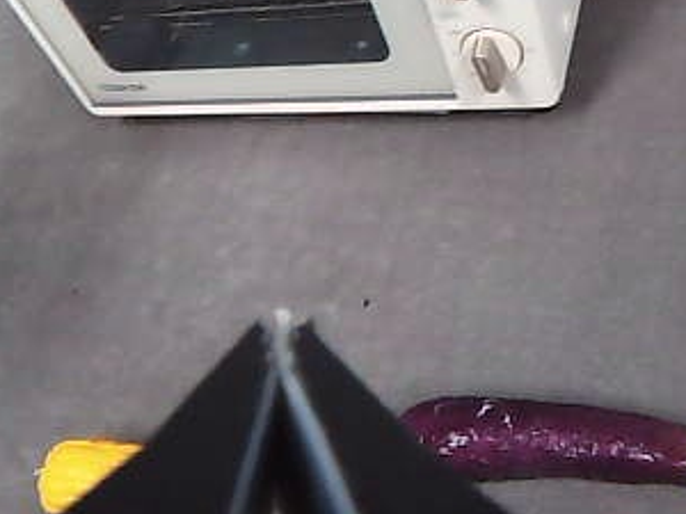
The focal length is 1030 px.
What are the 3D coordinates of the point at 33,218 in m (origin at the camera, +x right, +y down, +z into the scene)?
(-0.231, -0.029, 0.758)

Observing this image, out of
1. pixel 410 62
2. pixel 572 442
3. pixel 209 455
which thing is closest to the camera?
pixel 209 455

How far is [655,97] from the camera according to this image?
65.3 centimetres

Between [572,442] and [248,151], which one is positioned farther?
[248,151]

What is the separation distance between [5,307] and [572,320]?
0.384 meters

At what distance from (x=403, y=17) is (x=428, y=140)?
4.36 inches

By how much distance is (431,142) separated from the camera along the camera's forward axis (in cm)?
68.8

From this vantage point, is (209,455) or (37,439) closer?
(209,455)

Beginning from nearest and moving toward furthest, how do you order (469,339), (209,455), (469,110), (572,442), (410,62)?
1. (209,455)
2. (572,442)
3. (469,339)
4. (410,62)
5. (469,110)

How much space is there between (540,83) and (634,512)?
0.251 meters

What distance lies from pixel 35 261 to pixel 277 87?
0.707 ft

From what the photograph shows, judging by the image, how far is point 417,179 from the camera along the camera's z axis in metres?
0.672

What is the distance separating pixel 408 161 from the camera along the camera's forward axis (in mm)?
683

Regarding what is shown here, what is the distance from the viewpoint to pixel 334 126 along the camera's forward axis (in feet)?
2.369

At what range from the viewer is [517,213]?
63.4 cm

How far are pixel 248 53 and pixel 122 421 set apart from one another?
0.826ft

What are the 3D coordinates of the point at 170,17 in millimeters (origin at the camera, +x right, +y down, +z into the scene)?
(-117, -163, 683)

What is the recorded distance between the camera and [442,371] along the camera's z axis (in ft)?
1.925

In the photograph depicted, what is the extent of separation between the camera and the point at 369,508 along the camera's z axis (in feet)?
0.289

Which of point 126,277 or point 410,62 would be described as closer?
point 410,62

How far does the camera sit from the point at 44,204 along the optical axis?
76.3cm

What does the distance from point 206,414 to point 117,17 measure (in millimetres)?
632

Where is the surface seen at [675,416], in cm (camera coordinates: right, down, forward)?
(16.4, 7.8, 53.3)
